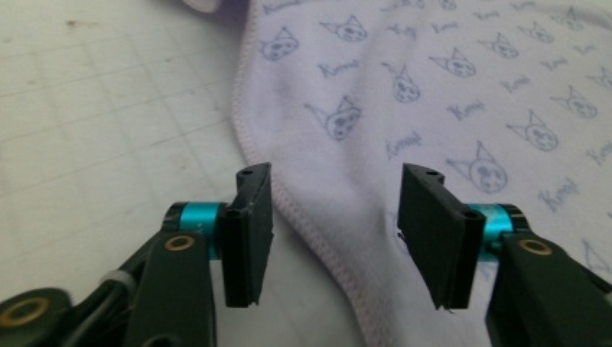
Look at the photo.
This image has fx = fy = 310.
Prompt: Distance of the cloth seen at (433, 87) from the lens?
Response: 17.6 centimeters

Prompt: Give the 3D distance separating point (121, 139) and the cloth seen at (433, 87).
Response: 15.8 centimeters

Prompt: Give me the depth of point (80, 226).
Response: 10.2 centimeters

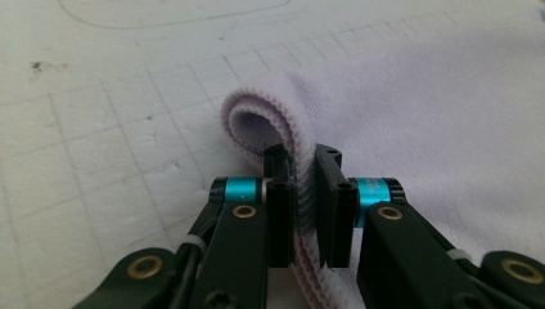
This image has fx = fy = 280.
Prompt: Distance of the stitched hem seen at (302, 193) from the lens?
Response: 8.8 centimeters

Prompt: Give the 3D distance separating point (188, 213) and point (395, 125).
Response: 11.5 centimeters

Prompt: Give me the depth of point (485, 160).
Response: 15.6 centimeters

